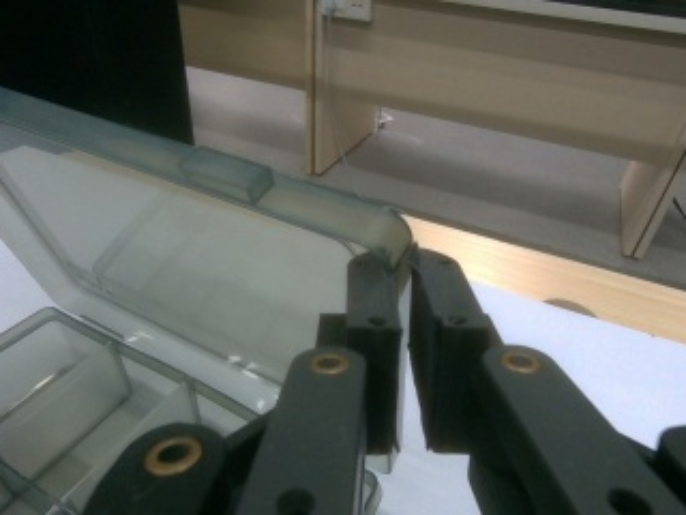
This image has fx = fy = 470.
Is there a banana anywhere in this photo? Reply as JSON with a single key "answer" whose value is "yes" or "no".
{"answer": "no"}

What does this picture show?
A dark robotic gripper is at the edge of the open lid of a clear plastic compartment box on a white surface, with wooden desk panels and a grey floor in the background.

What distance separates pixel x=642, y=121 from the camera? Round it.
1.3m

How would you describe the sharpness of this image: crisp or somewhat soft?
Somewhat soft

